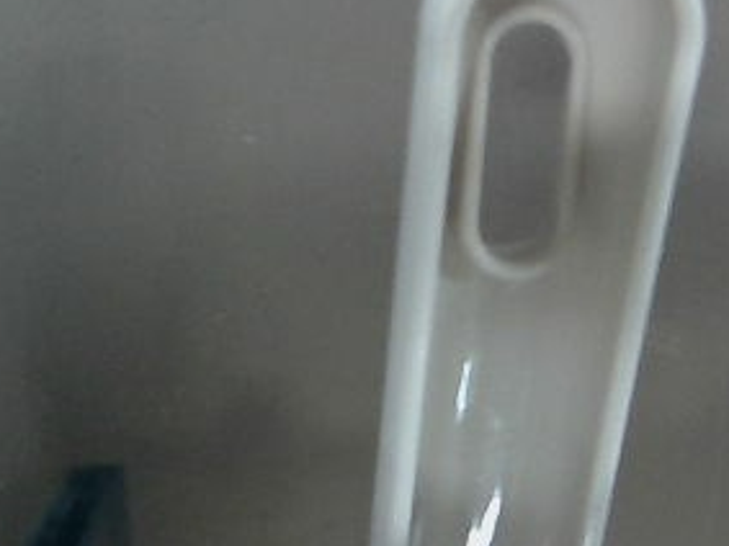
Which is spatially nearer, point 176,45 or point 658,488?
point 176,45

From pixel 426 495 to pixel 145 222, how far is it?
7.7 cm

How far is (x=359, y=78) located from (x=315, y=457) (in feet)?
0.245

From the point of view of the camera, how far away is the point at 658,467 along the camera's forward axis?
0.803 ft

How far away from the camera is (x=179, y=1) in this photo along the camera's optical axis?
22.0cm

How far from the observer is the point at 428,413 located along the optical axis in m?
0.239

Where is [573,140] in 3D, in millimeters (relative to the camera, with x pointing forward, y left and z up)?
(230, -40, 26)

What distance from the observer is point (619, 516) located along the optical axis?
0.246 metres

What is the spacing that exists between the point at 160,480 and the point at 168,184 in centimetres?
5.8

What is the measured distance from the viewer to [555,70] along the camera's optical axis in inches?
8.93

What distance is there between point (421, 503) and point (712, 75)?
0.101 meters

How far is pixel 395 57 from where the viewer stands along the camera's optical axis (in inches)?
8.83

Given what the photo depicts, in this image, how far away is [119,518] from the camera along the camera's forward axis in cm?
14.5

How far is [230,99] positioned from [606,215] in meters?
0.076

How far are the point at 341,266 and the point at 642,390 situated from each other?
0.065 meters

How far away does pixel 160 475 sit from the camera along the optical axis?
0.239 metres

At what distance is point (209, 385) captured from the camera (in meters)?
0.236

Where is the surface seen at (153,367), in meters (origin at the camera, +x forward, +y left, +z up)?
(0.234, 0.040, -0.018)

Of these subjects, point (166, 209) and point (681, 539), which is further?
point (681, 539)

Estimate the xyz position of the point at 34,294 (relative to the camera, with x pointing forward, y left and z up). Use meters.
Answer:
(0.230, 0.062, -0.004)
